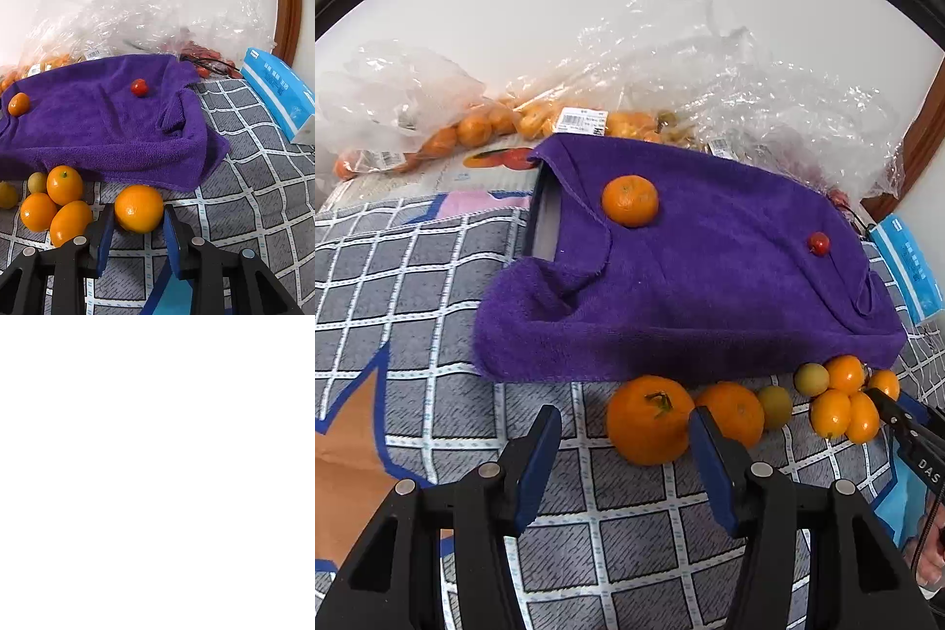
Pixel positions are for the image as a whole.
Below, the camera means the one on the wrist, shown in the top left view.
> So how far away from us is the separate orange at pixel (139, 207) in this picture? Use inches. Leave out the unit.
4.0
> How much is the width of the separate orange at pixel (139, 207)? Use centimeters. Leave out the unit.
3.1
